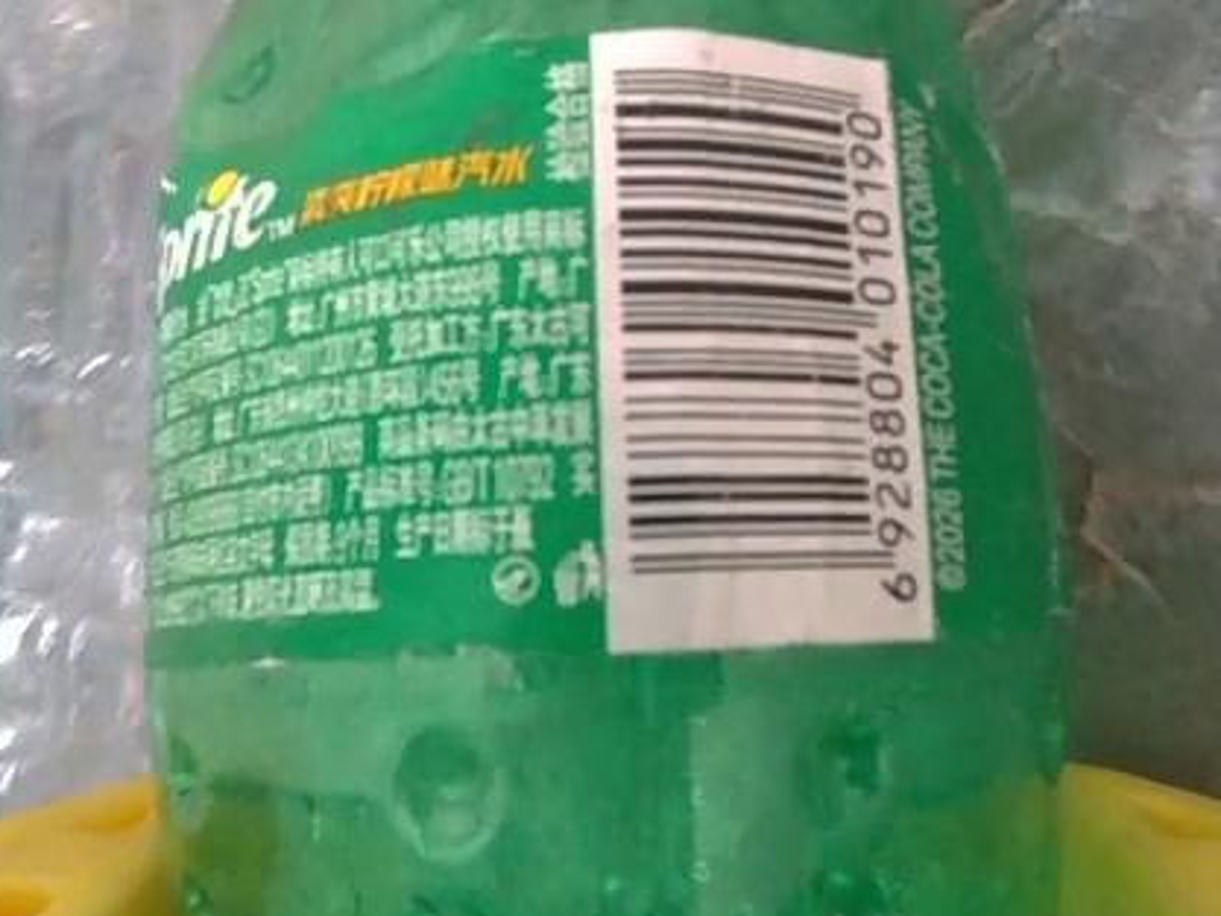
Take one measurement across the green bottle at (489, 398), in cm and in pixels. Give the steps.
Actual size: about 6.0 cm
Edges: (159, 398), (1037, 398)
Apparent size = 1037 - 159 = 878 px
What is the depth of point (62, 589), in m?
0.123
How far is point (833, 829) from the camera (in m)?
0.063
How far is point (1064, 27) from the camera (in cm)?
9.8
